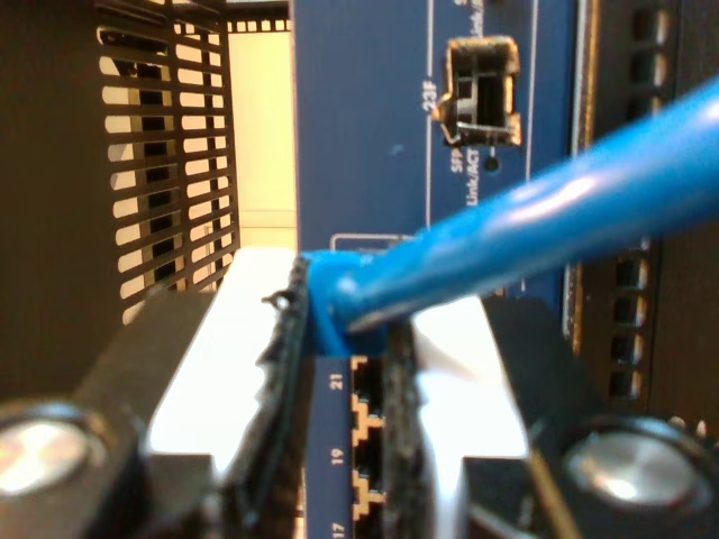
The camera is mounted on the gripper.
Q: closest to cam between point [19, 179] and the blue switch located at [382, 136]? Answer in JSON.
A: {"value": "blue switch located at [382, 136]"}
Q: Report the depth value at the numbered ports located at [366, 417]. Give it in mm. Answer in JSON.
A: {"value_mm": 120}
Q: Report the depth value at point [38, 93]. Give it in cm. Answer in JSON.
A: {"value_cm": 28.3}
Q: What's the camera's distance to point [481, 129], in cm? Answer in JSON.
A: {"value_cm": 10.6}
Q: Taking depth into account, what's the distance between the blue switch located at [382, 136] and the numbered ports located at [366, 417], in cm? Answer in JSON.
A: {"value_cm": 4.9}
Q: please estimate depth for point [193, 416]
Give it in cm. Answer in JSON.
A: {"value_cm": 7.0}
